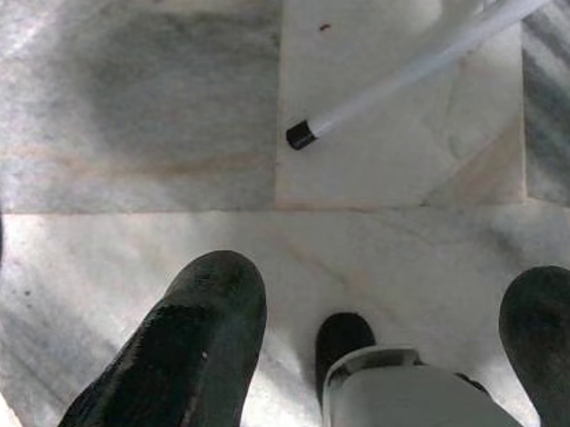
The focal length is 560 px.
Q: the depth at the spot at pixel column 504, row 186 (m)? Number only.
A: 0.636
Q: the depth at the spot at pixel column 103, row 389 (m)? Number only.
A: 0.064
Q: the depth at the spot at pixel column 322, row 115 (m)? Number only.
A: 0.618
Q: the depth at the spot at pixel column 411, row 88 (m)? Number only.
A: 0.652
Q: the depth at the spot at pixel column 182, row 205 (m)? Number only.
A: 0.651
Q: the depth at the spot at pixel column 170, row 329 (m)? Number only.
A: 0.072
